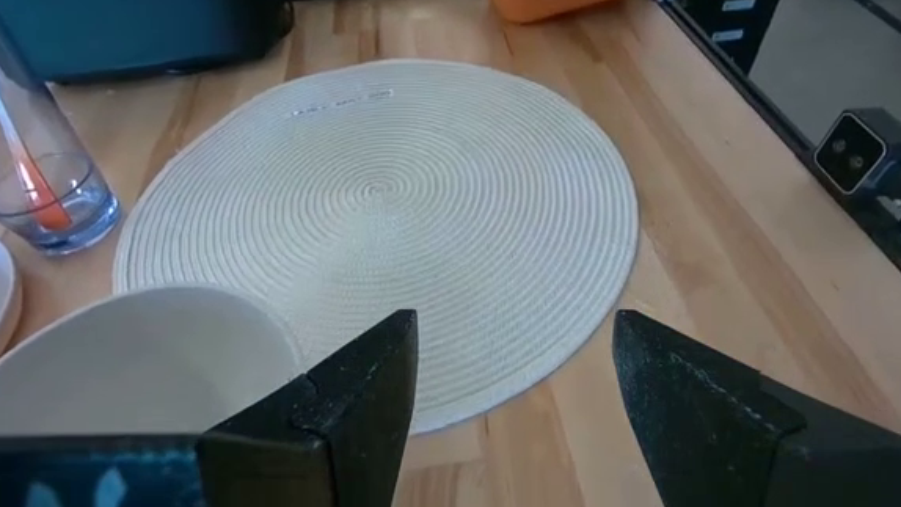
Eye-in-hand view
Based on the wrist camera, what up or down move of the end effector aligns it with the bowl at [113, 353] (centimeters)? down 8.0
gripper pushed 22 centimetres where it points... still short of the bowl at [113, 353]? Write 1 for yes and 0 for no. 0
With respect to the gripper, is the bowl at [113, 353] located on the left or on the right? left
